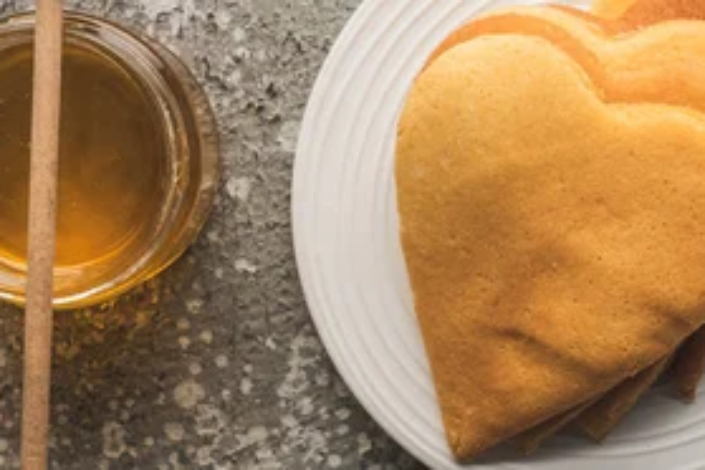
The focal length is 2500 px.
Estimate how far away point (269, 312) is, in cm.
72.5
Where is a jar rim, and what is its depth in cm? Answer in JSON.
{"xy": [162, 99], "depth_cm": 68.0}
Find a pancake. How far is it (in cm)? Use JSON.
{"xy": [557, 233], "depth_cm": 65.8}
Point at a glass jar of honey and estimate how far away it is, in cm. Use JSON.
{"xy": [97, 160], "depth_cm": 67.5}
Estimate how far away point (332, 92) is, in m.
0.694
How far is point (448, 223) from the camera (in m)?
0.667
